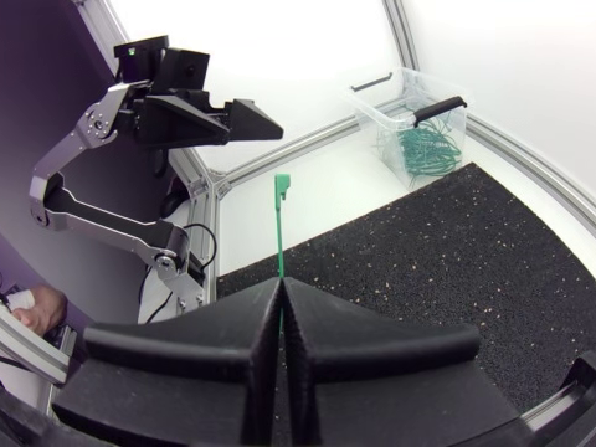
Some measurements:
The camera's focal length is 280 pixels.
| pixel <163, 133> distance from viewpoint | 23 centimetres |
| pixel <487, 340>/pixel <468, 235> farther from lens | Pixel <468, 235> |
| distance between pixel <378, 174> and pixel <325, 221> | 17 centimetres |
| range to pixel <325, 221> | 57 centimetres |
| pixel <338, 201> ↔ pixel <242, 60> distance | 45 centimetres |
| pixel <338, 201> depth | 60 centimetres |
